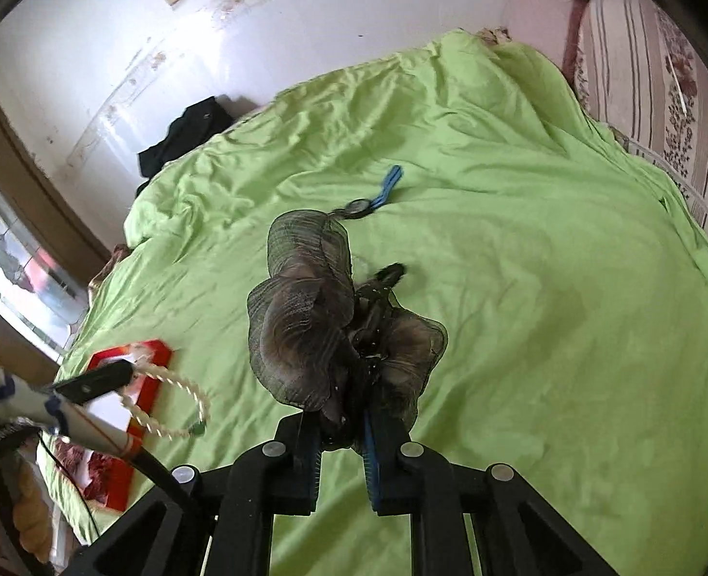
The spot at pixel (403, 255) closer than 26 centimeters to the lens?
no

